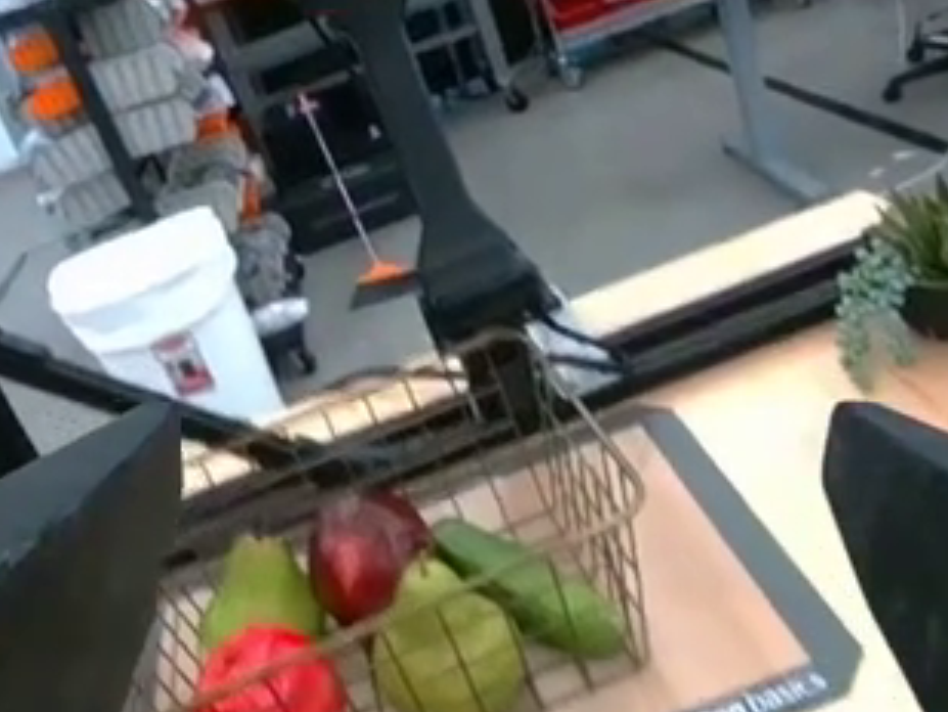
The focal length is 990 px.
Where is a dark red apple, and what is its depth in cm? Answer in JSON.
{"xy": [372, 532], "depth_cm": 58.6}
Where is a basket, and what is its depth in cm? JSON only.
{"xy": [513, 468], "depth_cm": 72.0}
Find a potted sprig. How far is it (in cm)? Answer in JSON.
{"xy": [937, 277], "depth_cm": 64.5}
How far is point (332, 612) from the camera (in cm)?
58.4
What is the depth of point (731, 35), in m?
2.843
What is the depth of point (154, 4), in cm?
272.8
